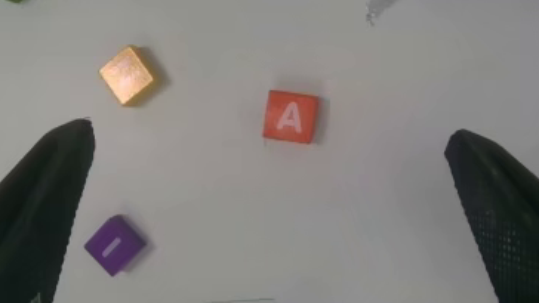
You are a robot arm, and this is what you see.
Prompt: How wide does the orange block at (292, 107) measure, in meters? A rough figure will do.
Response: 0.03

